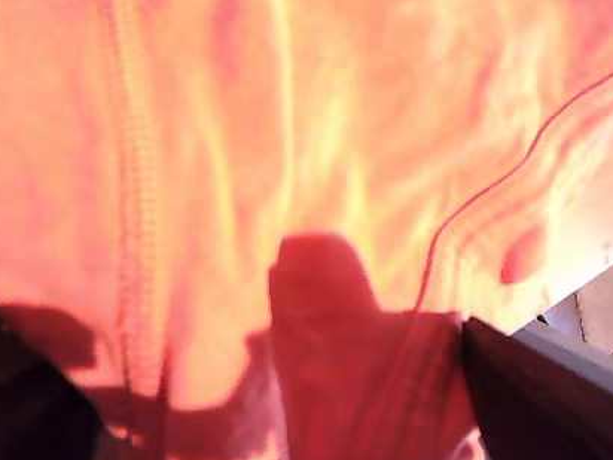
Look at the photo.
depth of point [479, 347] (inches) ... 4.9
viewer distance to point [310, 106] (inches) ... 4.9
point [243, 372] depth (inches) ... 4.4
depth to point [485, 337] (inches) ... 4.9
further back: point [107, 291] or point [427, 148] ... point [427, 148]
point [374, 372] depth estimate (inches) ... 5.3
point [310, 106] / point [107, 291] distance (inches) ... 2.0
